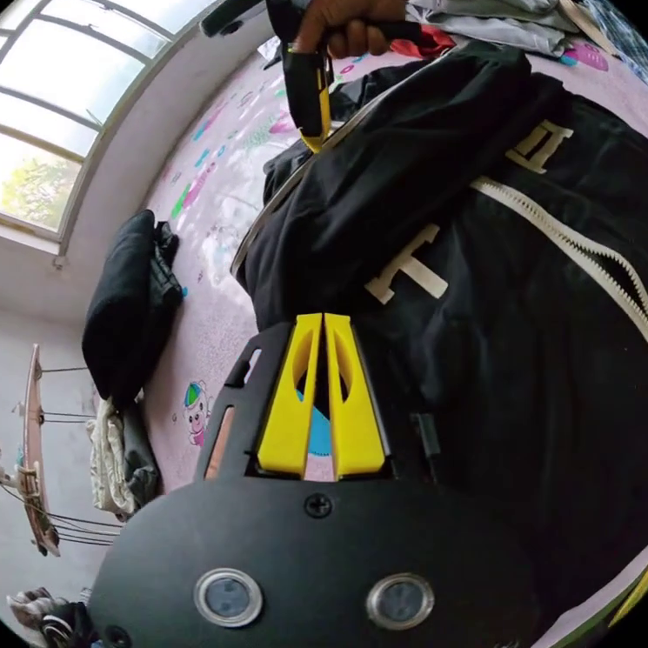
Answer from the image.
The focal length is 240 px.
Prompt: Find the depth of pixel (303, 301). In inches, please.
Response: 9.6 in

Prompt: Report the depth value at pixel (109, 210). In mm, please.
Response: 1180 mm

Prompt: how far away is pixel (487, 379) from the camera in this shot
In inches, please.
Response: 6.4 in

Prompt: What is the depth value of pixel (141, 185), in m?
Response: 1.241 m

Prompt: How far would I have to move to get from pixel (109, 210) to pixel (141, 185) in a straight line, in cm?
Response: 29.0 cm

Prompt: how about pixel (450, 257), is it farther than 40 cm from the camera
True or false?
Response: false

